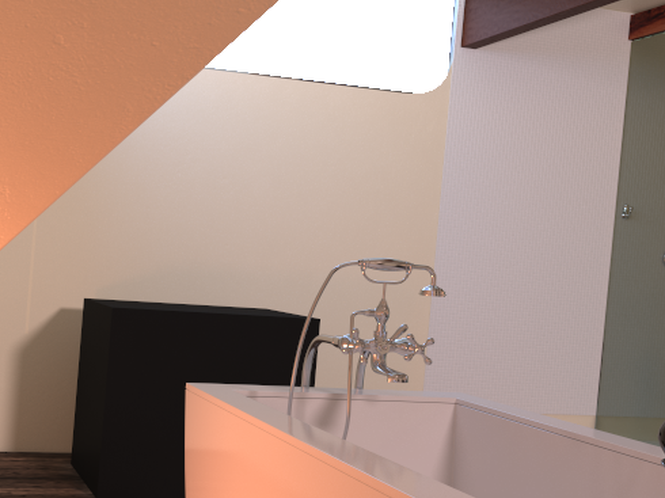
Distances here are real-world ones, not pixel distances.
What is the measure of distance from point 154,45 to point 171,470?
3.39 meters

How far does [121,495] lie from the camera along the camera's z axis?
15.6ft

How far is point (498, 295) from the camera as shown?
652cm

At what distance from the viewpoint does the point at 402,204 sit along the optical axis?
249 inches

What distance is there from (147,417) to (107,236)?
132cm

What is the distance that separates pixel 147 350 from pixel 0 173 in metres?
2.93

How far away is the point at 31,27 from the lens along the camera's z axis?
5.25 feet

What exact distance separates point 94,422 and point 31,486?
364mm

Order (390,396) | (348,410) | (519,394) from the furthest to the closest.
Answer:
1. (519,394)
2. (390,396)
3. (348,410)

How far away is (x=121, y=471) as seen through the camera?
474 centimetres

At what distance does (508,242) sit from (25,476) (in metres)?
2.88

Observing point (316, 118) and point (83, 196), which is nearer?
point (83, 196)

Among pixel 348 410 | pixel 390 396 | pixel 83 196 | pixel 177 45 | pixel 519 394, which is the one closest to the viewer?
pixel 177 45

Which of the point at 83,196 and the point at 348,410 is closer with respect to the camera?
the point at 348,410

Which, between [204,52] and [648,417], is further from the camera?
[648,417]

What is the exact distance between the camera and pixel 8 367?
5666mm

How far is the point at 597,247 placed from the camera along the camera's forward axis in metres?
6.72

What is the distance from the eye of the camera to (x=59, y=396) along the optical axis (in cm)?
575

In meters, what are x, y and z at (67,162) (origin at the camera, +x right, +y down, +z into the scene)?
(-0.42, -0.14, 1.88)

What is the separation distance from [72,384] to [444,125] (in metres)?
2.35

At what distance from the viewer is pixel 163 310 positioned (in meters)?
4.79

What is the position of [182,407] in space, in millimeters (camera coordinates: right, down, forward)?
(-605, 641, 4818)

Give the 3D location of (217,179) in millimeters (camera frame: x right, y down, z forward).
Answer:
(-571, -343, 5998)
